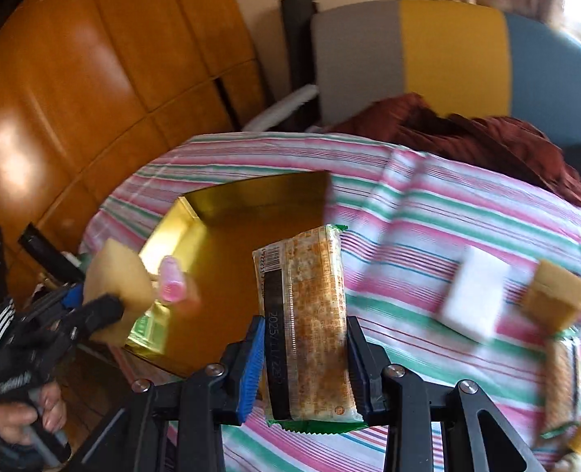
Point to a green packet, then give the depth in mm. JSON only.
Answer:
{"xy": [147, 326], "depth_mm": 288}

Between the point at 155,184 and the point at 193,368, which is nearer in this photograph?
the point at 193,368

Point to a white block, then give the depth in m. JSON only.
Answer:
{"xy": [476, 297], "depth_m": 0.183}

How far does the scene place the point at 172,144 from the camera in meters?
0.982

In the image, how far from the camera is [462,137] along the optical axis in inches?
15.56

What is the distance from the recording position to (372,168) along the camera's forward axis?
382mm

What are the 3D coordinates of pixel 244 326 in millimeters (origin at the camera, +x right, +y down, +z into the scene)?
(-51, 98, 259)

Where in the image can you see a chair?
(448,56)

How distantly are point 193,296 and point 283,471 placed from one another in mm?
240

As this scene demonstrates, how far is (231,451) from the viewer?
0.543 feet

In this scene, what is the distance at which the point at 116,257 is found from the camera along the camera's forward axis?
0.141 meters

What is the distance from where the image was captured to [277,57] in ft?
3.801

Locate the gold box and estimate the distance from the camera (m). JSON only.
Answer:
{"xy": [239, 224], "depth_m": 0.381}

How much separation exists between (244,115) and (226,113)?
0.357 feet

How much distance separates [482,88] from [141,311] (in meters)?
0.975

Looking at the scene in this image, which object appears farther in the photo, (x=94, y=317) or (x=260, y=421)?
(x=260, y=421)

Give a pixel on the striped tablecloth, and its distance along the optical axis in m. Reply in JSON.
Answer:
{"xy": [448, 224], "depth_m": 0.271}

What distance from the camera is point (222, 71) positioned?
105.4 cm

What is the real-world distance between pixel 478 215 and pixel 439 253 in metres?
0.094

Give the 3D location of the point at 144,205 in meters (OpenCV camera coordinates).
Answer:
(-0.384, -0.087, 0.580)

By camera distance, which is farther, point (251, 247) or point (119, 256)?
point (251, 247)

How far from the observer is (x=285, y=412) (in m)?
0.091

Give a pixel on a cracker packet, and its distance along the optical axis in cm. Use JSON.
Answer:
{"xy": [305, 318], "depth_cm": 10.9}
